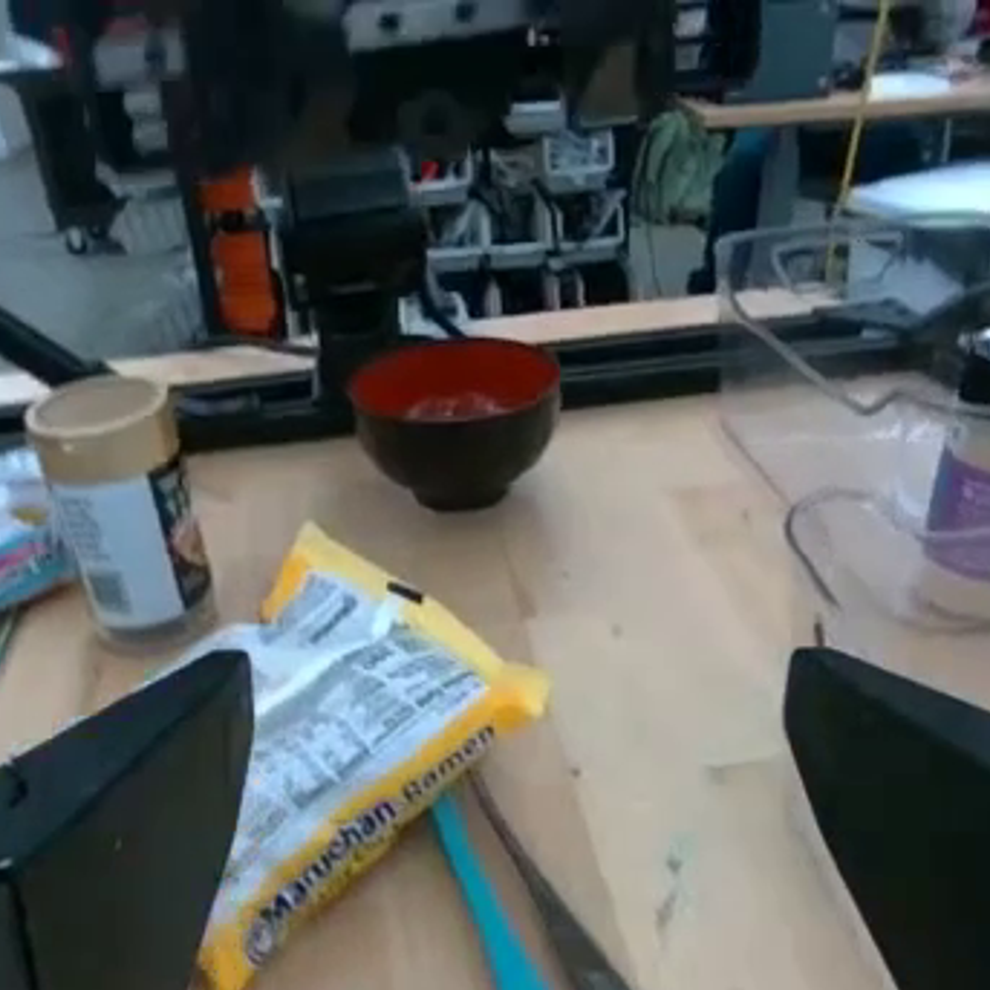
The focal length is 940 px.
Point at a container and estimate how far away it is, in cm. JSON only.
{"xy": [105, 422], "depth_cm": 36.9}
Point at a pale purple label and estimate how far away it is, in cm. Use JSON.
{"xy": [982, 500], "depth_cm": 35.9}
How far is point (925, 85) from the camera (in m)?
1.976
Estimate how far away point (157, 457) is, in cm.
38.2
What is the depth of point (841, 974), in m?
0.266
